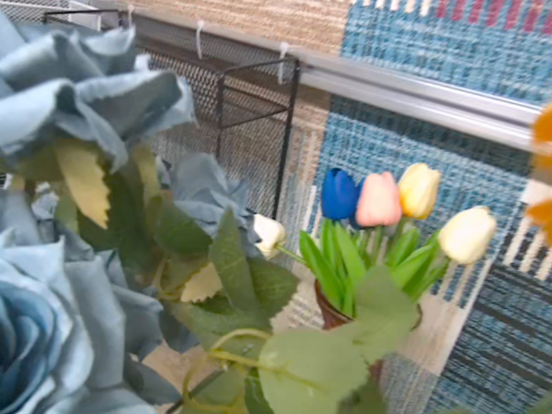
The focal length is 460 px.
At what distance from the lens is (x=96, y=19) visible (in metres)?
0.667

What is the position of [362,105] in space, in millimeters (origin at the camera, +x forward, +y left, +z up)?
(539, -90, 101)

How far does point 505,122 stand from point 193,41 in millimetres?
371

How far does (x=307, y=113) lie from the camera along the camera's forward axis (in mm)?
581

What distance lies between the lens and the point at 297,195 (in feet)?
2.012

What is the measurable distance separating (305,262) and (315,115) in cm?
20.3

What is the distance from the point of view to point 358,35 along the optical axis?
0.522 meters

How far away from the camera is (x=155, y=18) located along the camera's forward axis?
25.31 inches

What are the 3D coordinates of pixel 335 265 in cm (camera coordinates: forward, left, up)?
(43.6, -5.2, -5.4)

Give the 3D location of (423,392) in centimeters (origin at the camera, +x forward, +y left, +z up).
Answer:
(55.9, -17.3, -21.0)

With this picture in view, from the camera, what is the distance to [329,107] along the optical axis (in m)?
0.562

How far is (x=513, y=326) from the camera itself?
1.620 feet

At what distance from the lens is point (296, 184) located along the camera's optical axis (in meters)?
0.612

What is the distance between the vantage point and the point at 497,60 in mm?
456
